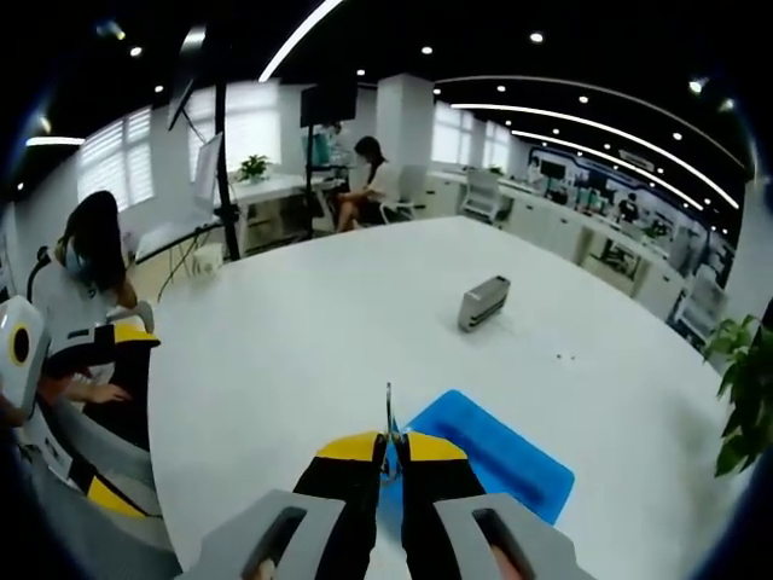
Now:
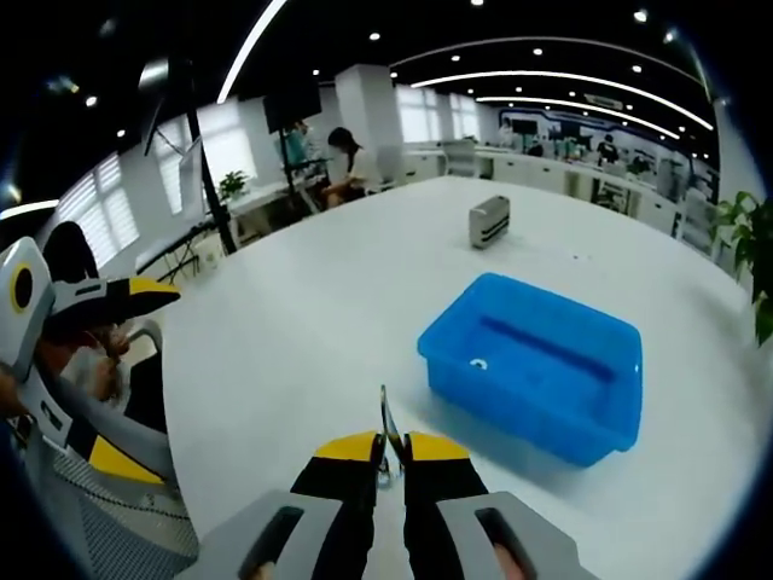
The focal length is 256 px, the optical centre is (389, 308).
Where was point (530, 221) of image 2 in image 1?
[528, 298]
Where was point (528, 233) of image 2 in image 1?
[521, 314]
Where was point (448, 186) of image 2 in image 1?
[460, 229]
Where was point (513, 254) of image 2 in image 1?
[499, 340]
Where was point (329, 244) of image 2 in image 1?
[323, 284]
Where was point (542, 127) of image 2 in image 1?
[570, 172]
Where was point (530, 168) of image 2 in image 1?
[548, 216]
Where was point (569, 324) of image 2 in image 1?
[514, 452]
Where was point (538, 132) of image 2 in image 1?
[564, 176]
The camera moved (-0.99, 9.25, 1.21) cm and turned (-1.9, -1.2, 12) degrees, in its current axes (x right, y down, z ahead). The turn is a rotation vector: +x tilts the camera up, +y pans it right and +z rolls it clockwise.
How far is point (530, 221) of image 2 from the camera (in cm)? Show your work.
In image 1: (528, 298)
Lens distortion: too large to triangulate
Estimated depth ≈ 48.8 cm
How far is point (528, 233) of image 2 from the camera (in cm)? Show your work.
In image 1: (521, 314)
Lens distortion: too large to triangulate
Estimated depth ≈ 43.3 cm
